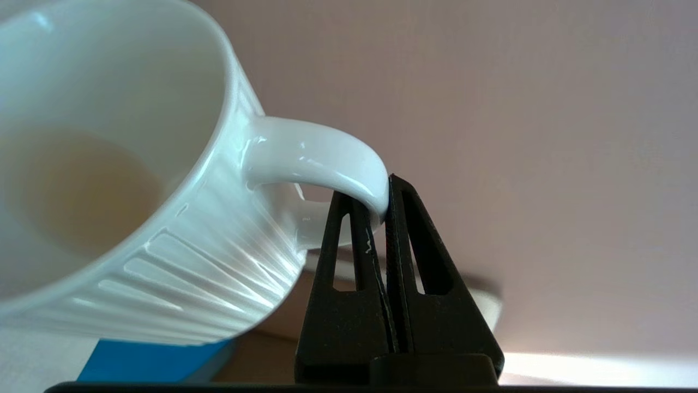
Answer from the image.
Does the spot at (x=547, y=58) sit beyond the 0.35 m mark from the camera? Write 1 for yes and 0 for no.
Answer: 0
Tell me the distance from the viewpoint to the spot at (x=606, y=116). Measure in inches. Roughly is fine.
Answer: 11 in
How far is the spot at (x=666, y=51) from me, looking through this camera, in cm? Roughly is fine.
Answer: 23 cm
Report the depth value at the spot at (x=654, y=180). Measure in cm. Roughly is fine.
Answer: 30 cm
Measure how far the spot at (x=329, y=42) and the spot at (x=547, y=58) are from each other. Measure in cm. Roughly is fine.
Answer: 17 cm
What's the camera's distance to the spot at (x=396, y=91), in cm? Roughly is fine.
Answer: 31 cm
